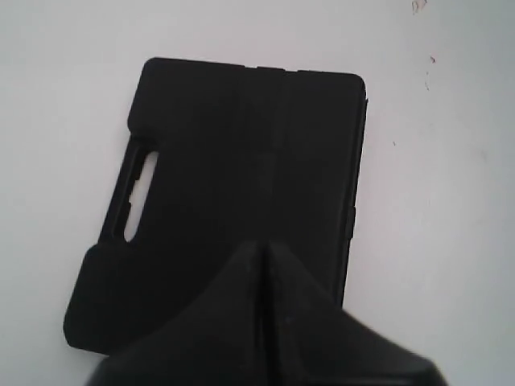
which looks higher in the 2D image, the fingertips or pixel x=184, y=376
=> the fingertips
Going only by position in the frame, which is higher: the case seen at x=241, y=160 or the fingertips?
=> the case seen at x=241, y=160
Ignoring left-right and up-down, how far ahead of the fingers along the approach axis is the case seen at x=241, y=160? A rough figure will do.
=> 23 centimeters
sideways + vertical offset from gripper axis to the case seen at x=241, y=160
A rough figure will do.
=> 1 centimeter to the left / 3 centimeters down
